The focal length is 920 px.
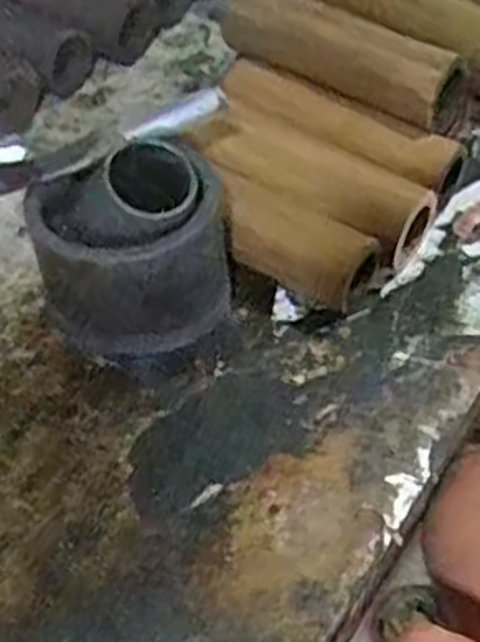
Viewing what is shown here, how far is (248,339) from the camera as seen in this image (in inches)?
21.93

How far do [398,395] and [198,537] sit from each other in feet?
0.48

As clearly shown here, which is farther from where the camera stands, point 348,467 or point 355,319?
point 355,319

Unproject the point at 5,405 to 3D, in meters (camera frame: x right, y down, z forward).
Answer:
(-0.132, 0.048, 0.535)

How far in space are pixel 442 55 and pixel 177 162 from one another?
201mm

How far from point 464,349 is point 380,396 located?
0.07 meters

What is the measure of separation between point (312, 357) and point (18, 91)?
12.06 inches

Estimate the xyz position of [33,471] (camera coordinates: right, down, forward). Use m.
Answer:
(-0.110, 0.081, 0.506)

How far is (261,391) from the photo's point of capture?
1.768 feet

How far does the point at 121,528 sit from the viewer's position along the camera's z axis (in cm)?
48.4

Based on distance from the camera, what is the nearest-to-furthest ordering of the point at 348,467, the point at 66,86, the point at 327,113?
1. the point at 348,467
2. the point at 327,113
3. the point at 66,86

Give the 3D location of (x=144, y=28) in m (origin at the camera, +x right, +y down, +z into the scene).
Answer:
(-0.074, -0.230, 0.743)

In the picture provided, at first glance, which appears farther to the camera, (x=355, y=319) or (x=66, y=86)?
(x=66, y=86)

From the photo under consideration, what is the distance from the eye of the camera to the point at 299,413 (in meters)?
0.53

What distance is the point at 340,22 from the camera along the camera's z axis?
2.008 ft

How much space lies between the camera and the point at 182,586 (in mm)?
463

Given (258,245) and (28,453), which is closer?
(28,453)

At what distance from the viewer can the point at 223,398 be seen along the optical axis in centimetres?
53.2

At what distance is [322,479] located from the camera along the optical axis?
1.635 feet

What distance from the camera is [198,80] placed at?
2.364 feet

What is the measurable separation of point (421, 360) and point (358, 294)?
0.201ft

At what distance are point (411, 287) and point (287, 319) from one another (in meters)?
0.08

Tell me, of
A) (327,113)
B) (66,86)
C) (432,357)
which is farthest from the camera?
(66,86)
